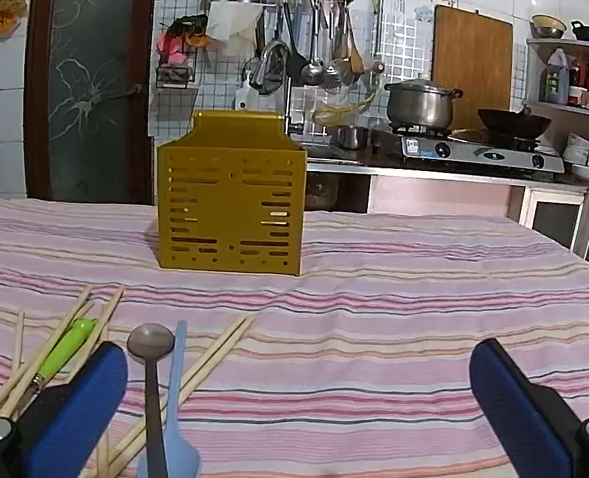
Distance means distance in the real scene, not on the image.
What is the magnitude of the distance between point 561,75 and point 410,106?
921 millimetres

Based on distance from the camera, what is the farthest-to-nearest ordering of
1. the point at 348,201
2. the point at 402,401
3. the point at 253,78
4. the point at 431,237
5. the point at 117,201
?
the point at 117,201 → the point at 253,78 → the point at 348,201 → the point at 431,237 → the point at 402,401

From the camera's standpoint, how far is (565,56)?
4.989 feet

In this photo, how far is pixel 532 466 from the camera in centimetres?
6.6

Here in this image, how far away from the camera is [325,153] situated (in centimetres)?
140.0

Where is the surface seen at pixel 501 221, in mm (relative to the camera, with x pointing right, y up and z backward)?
(351, 28, -647)

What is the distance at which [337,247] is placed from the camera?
0.507m

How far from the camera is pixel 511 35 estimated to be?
64.17 inches

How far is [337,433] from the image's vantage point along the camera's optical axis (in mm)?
220

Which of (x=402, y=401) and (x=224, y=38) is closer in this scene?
(x=402, y=401)

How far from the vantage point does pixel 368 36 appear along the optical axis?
1.590 metres

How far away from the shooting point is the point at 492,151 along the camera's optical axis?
4.282 ft

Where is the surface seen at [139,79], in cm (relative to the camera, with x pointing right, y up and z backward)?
(-65.8, 67.0, -158.5)

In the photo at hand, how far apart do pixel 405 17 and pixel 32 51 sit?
5.562 ft

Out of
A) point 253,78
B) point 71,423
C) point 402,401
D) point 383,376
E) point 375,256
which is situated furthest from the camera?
point 253,78

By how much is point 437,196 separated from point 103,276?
114.2cm

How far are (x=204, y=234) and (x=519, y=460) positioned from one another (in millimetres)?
383

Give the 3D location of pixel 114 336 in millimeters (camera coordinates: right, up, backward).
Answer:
(-139, -77, -295)

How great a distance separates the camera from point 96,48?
152.5cm

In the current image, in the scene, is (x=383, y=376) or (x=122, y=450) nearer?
(x=122, y=450)

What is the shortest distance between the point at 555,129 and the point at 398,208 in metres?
1.186

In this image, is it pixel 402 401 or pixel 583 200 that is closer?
pixel 402 401

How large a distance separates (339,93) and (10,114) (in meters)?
1.527
